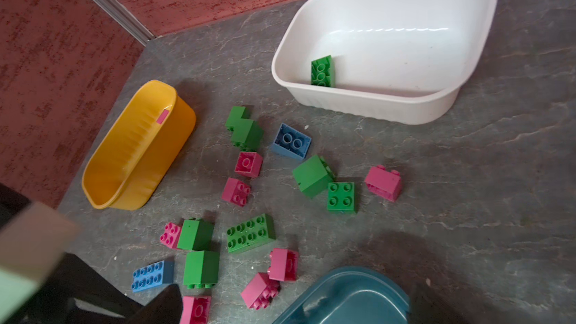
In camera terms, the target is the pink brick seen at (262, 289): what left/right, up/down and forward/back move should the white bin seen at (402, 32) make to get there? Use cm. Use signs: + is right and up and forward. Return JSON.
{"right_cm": -19.2, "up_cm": -30.8, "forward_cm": -7.3}
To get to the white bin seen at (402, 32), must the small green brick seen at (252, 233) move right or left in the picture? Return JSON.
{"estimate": "right"}
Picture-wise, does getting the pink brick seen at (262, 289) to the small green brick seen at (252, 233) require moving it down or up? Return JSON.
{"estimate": "up"}
